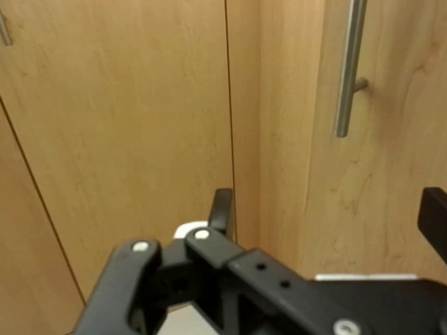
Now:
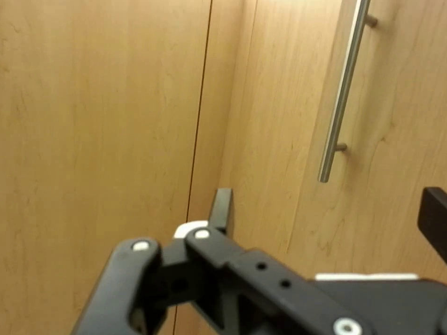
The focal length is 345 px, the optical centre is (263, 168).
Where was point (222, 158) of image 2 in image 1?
[258, 86]
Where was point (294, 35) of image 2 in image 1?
out of view
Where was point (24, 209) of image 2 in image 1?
[77, 162]
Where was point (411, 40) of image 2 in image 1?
out of view
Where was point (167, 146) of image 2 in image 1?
[198, 82]
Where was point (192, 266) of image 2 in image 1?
on the gripper
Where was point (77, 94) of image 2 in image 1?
[96, 40]
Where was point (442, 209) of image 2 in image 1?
on the gripper
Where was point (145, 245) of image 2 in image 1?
on the gripper
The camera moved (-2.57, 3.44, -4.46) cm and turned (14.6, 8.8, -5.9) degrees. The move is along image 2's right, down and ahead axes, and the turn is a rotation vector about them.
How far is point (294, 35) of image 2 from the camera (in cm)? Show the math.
Match in image 1: out of view, so can't triangulate
Depth by eye ≈ 60.9 cm
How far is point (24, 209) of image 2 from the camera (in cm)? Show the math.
Match in image 1: (77, 162)
Lens distortion: small
Without the rotation = (77, 162) rotated by (-14.6, -8.8, 5.9) degrees = (-7, 231)
Shift in x = -7 - 24 = -31 px
Pixels from centre = -7 - 263 = -270 px
Depth = (focal length · move right - pixels from centre · move ahead) / shift = (345 · (-2.57) - (-270) · (-4.46)) / (-31) = (-886.65 - 1204.2) / (-31) = -2090.85 / (-31) = 67.4 cm
